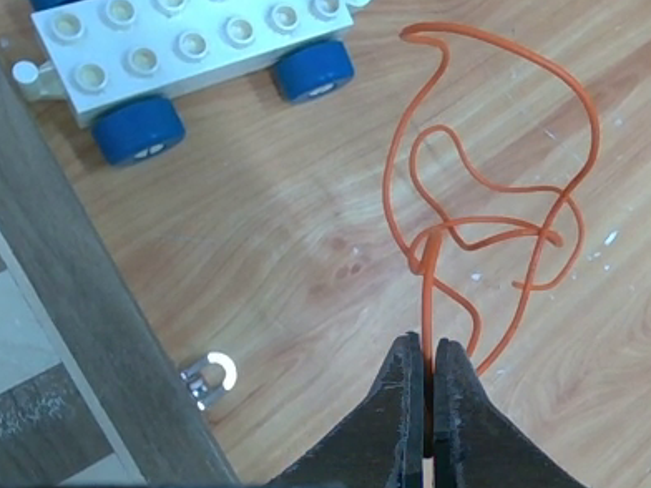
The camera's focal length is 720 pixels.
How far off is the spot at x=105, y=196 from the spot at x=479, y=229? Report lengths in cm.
14.0 cm

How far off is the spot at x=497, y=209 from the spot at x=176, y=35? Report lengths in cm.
13.9 cm

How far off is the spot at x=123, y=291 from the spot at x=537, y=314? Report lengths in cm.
16.3 cm

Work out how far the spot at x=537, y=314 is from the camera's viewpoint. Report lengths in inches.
11.5 in

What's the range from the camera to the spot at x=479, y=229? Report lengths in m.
0.290 m

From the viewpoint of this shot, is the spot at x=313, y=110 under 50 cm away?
Yes

